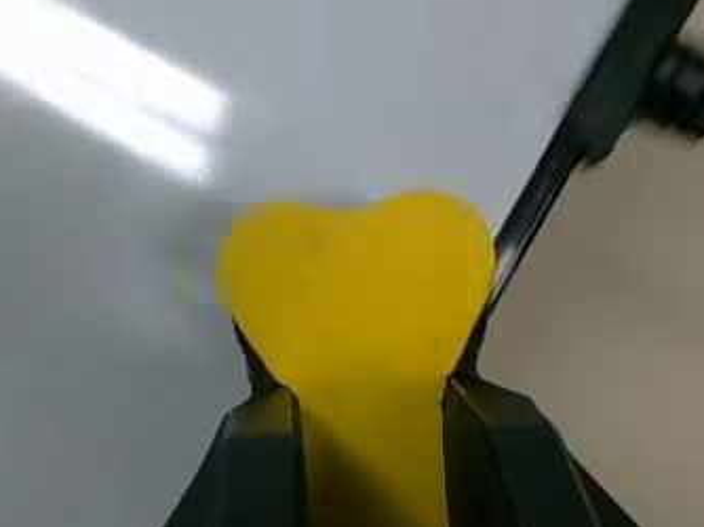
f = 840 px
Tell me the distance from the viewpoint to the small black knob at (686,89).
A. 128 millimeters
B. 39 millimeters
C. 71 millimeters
A.
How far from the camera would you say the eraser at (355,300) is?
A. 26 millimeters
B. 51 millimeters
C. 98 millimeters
C.
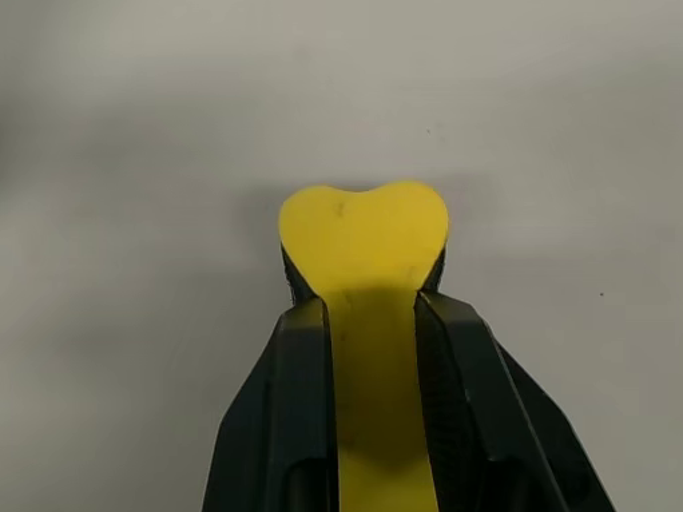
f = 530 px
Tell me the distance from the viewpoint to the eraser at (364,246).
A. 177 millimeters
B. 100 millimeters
B.
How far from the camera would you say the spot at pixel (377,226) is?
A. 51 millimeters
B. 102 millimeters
B.
